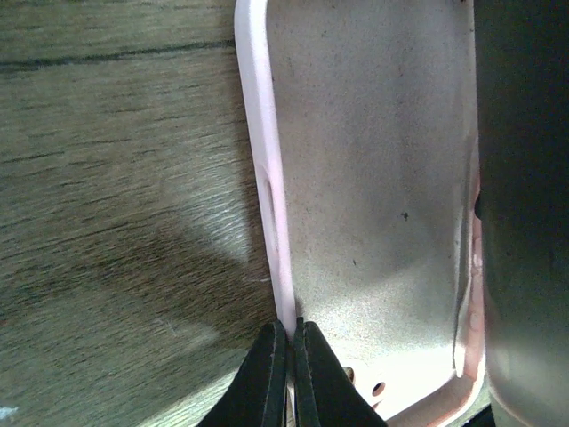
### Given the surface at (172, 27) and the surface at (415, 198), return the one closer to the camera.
The surface at (172, 27)

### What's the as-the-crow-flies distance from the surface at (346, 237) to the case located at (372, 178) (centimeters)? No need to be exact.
2 cm

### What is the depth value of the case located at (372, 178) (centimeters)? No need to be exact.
10 cm

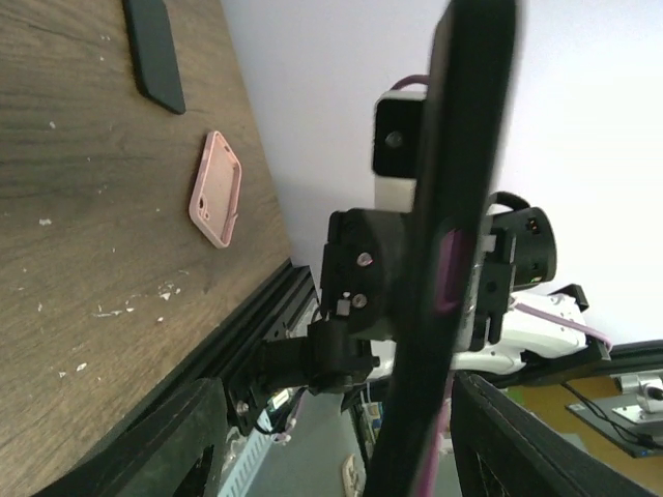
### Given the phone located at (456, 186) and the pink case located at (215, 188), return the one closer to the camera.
The phone

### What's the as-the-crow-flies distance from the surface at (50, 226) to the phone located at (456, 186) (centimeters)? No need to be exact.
31 cm

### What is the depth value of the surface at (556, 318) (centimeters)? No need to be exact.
42 cm

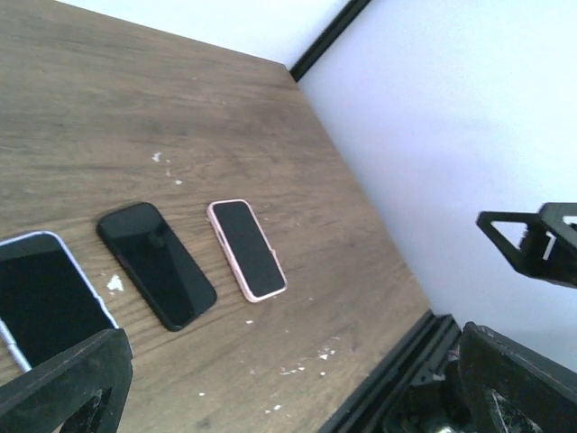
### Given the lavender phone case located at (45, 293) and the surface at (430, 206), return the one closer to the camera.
The lavender phone case located at (45, 293)

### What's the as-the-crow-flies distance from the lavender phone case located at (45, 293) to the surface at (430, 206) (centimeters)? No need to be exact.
74 cm

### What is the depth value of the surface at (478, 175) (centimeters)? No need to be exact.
74 cm

